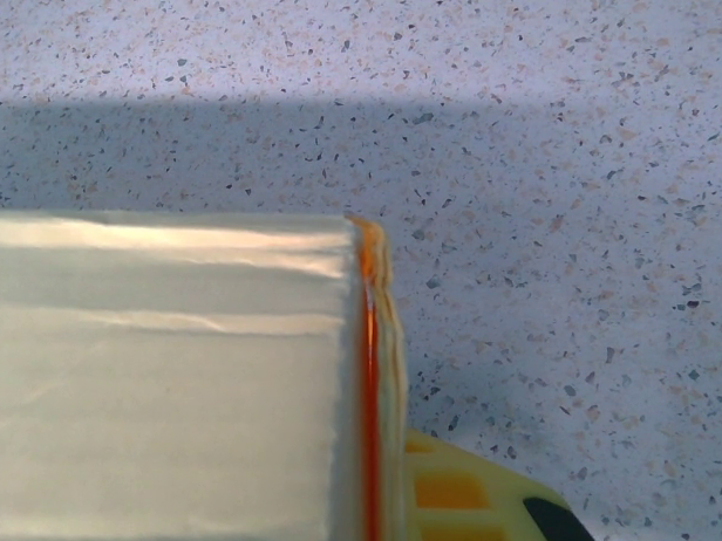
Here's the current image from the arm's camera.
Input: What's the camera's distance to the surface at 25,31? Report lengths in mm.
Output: 222 mm
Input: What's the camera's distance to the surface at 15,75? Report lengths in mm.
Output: 215 mm
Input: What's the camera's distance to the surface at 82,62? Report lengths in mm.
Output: 208 mm
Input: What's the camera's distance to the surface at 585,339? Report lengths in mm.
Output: 135 mm
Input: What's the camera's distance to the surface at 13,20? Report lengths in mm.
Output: 226 mm
